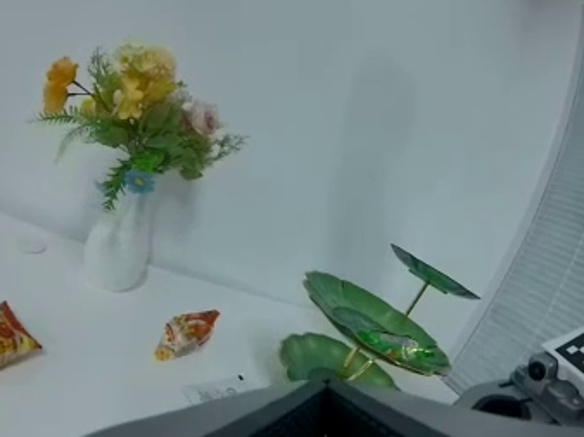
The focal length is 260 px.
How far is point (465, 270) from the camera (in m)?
0.736
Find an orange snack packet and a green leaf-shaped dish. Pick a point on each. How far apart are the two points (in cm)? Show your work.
Orange snack packet: at (189, 332), depth ≈ 31.2 cm
Green leaf-shaped dish: at (396, 342), depth ≈ 25.8 cm
Offset in the image plane ≈ 25.1 cm
Depth offset = 31.2 - 25.8 = 5.4 cm
Total distance = √(offset in the image plane² + depth offset²) = √(25.1² + 5.4²) = 25.7 cm
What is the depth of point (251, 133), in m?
0.505
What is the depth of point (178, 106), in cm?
29.8
